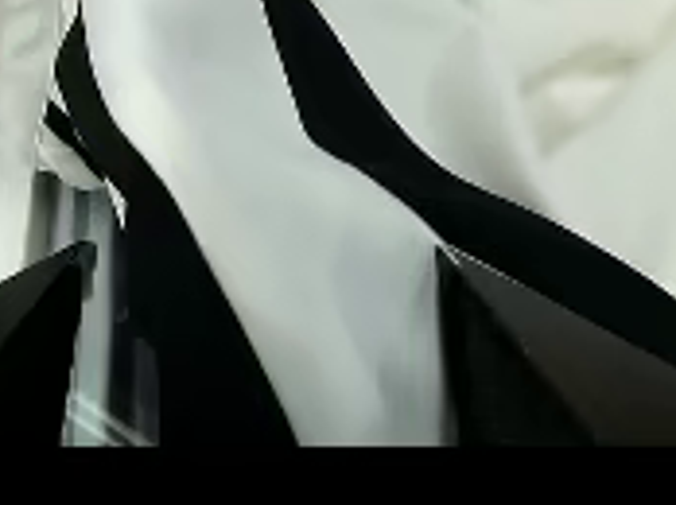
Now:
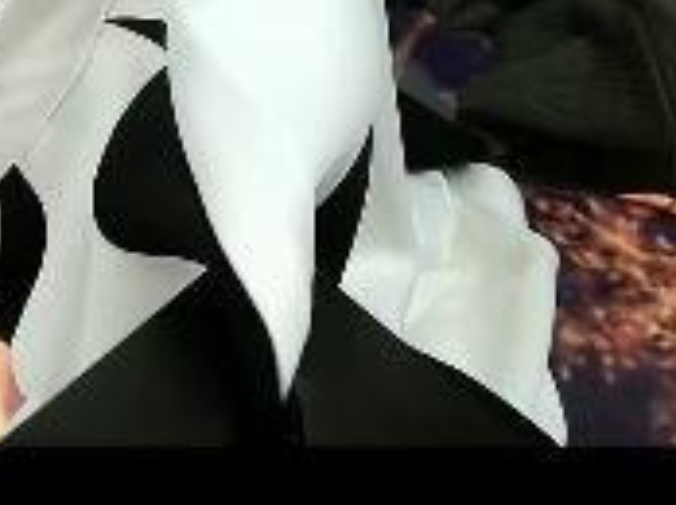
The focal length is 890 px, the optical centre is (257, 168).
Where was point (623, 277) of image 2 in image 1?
out of view
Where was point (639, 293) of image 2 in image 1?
out of view
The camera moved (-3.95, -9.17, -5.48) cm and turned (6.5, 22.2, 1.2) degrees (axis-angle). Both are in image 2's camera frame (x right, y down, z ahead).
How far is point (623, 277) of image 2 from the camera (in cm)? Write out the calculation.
Match in image 1: out of view, so can't triangulate
Depth ~ 48.1 cm
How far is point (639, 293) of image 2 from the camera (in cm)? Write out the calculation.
Match in image 1: out of view, so can't triangulate
Depth ~ 47.4 cm
